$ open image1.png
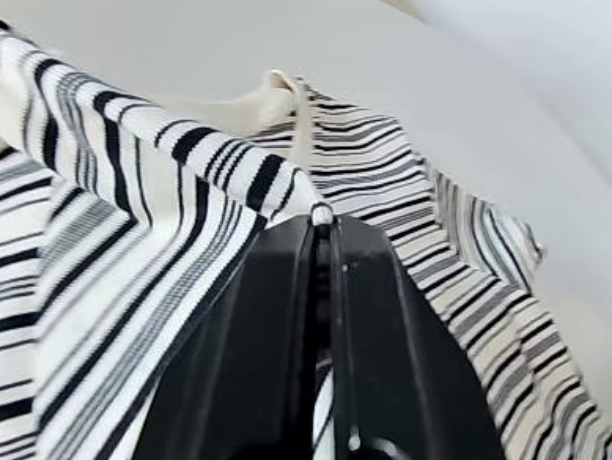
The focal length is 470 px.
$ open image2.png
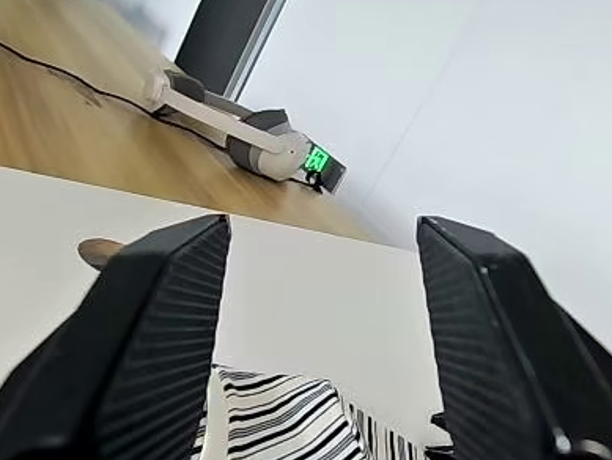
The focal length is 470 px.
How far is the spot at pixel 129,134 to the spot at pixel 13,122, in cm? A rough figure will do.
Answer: 15
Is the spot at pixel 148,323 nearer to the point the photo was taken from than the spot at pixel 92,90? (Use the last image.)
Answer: Yep.
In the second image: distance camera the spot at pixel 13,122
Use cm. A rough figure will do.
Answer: 52
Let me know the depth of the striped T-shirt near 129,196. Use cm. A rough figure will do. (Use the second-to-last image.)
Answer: 16
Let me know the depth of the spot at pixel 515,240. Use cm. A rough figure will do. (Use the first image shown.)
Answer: 36
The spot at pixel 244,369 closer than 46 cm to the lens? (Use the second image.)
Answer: Yep.
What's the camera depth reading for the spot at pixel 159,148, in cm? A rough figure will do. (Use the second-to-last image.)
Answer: 15
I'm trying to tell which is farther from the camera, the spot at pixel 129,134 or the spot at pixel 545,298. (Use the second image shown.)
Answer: spot at pixel 129,134
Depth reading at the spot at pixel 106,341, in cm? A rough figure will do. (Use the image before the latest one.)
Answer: 15
